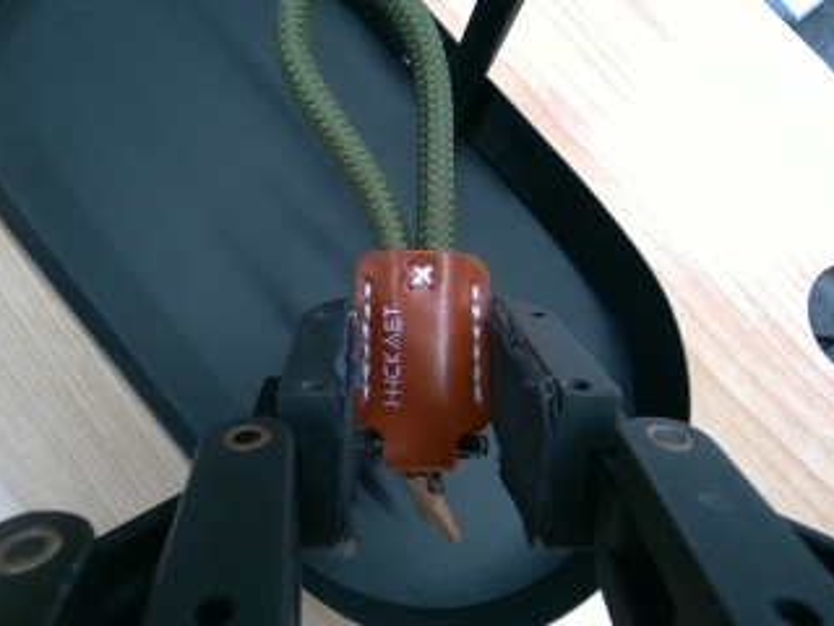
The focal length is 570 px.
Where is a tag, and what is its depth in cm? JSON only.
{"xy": [423, 288], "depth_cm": 9.2}
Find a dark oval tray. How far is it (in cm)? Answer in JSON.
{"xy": [134, 147], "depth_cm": 20.5}
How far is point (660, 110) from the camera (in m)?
0.238
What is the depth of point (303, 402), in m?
0.073
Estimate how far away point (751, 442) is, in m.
0.215
